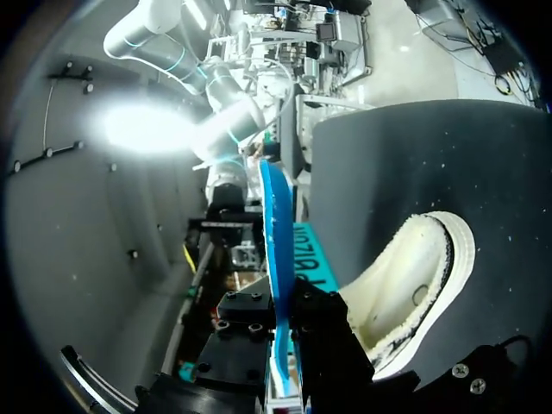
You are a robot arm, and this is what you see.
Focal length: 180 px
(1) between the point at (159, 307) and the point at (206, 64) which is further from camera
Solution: point at (159, 307)
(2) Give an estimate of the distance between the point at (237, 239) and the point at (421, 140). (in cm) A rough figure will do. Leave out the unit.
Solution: 33
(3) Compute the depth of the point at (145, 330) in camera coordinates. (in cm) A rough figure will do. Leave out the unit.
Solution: 203
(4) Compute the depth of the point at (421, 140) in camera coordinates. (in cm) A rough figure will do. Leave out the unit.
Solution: 15
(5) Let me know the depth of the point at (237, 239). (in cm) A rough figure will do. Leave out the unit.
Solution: 33
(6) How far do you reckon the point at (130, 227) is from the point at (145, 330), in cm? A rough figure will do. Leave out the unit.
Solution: 190
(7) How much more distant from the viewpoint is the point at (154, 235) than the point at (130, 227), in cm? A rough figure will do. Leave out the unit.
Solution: 67
